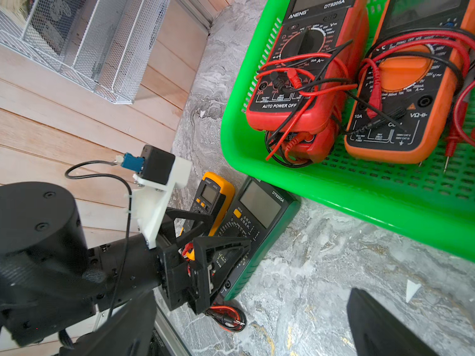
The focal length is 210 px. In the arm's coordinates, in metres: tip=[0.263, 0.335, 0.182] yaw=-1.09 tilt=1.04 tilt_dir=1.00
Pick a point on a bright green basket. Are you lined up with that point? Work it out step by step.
Bright green basket: pixel (455, 226)
Spot straight below the gripper: (361, 287)
Offset right in the picture ≈ 0.079 m
Offset up in the picture ≈ 0.034 m
Picture right, in the arm's axes = (cos(yaw), sin(yaw)) = (cos(-1.09), sin(-1.09)) = (0.462, -0.887)
Picture up, in the arm's axes = (-sin(yaw), cos(yaw)) = (0.887, 0.462)
Move = offset right * picture right + offset up * picture up = 0.079 * (0.462, -0.887) + 0.034 * (0.887, 0.462) = (0.067, -0.054) m
Goal = tip + move = (0.263, 0.335) + (0.067, -0.054) = (0.330, 0.281) m
Length of the move = sqrt(0.067^2 + (-0.054)^2) = 0.086 m
Lined up (within 0.02 m)? 0.086 >= 0.02, so no
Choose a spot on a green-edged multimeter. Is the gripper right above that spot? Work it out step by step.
Green-edged multimeter: pixel (264, 207)
Spot straight below the gripper: (361, 287)
Offset right in the picture ≈ -0.100 m
Offset up in the picture ≈ 0.090 m
Picture right, in the arm's axes = (cos(yaw), sin(yaw)) = (cos(-1.09), sin(-1.09)) = (0.462, -0.887)
Picture up, in the arm's axes = (-sin(yaw), cos(yaw)) = (0.887, 0.462)
Move = offset right * picture right + offset up * picture up = -0.100 * (0.462, -0.887) + 0.090 * (0.887, 0.462) = (0.034, 0.130) m
Goal = tip + move = (0.263, 0.335) + (0.034, 0.130) = (0.297, 0.465) m
Length of the move = sqrt(0.034^2 + 0.130^2) = 0.134 m
Lined up (within 0.02 m)? 0.134 >= 0.02, so no
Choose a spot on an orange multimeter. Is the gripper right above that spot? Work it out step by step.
Orange multimeter: pixel (417, 80)
Spot straight below the gripper: (361, 287)
Offset right in the picture ≈ 0.089 m
Offset up in the picture ≈ 0.159 m
Picture right, in the arm's axes = (cos(yaw), sin(yaw)) = (cos(-1.09), sin(-1.09)) = (0.462, -0.887)
Picture up, in the arm's axes = (-sin(yaw), cos(yaw)) = (0.887, 0.462)
Move = offset right * picture right + offset up * picture up = 0.089 * (0.462, -0.887) + 0.159 * (0.887, 0.462) = (0.182, -0.005) m
Goal = tip + move = (0.263, 0.335) + (0.182, -0.005) = (0.445, 0.330) m
Length of the move = sqrt(0.182^2 + (-0.005)^2) = 0.182 m
Lined up (within 0.02 m)? 0.182 >= 0.02, so no
